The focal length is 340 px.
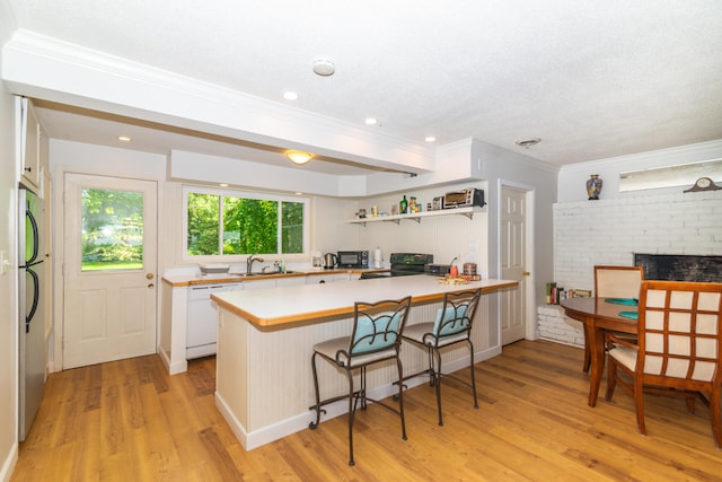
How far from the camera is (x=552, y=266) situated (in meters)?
4.86

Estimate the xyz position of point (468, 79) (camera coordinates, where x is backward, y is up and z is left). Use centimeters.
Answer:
(-228, 109, -73)

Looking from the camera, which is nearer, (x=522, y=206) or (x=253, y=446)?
(x=253, y=446)

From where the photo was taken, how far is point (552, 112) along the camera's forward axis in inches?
112

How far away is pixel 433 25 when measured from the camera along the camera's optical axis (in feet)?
5.65

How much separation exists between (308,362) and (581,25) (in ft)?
8.53

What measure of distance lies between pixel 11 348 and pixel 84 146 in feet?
8.39

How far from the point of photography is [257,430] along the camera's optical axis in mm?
2188

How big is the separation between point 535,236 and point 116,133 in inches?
197

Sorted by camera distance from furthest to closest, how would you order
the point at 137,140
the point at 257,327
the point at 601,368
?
the point at 137,140 > the point at 601,368 > the point at 257,327

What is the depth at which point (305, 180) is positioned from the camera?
4965mm

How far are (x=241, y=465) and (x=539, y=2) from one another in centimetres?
291

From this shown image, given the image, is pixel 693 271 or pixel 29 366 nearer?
pixel 29 366

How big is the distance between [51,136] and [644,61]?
5035mm

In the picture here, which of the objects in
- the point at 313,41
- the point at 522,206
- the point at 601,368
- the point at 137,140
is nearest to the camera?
the point at 313,41

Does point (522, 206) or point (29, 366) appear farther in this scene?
point (522, 206)

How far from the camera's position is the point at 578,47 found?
191 centimetres

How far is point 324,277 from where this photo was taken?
15.7ft

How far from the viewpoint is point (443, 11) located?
1.62m

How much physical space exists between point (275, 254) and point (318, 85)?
318cm

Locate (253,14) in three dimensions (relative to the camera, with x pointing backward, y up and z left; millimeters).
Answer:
(-1637, 1105, 525)

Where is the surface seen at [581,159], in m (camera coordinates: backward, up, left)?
(-4.43, 1.07, -2.91)

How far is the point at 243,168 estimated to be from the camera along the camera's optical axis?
4.36m
